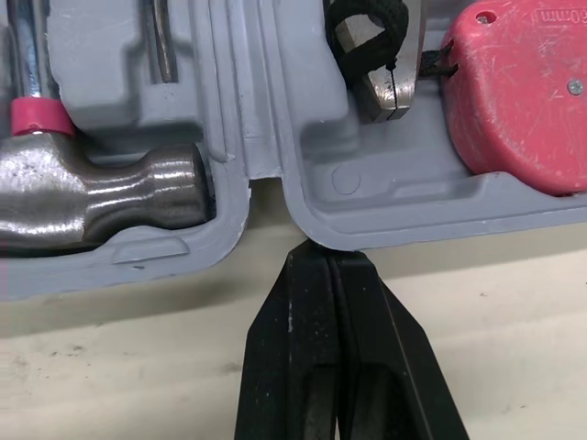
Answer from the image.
depth at the surface at <272, 109> ... 88mm
the surface at <559, 385> camera distance ... 108mm
farther from viewpoint the surface at <291, 286> vs the surface at <38, 344> ... the surface at <38, 344>
d(the surface at <275, 229>, the surface at <38, 344>) ... 71mm
Euclidean distance the surface at <272, 109> to the surface at <291, 286> ... 44mm
the surface at <275, 229> z distance from camera ... 105mm
